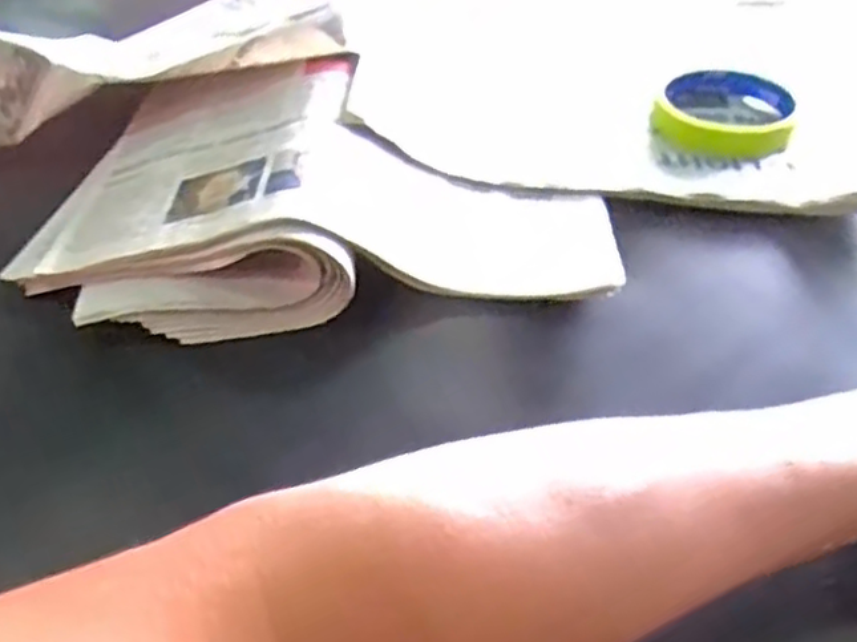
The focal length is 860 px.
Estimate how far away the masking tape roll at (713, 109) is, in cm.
54.5
